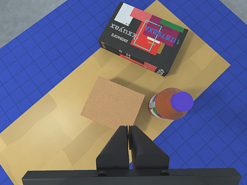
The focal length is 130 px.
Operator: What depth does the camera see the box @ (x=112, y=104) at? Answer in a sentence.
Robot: The box @ (x=112, y=104) sits about 0.290 m away.
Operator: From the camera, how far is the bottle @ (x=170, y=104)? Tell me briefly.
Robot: Roughly 0.211 m.
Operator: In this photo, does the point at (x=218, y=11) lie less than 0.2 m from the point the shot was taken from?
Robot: Nope.
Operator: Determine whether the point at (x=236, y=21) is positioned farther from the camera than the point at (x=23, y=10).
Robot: Nope.
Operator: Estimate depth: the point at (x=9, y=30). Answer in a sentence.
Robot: I'd say 1.129 m.
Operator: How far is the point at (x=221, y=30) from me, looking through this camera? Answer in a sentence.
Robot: I'd estimate 0.372 m.
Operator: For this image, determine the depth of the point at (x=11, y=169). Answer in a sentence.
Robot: Its depth is about 0.329 m.
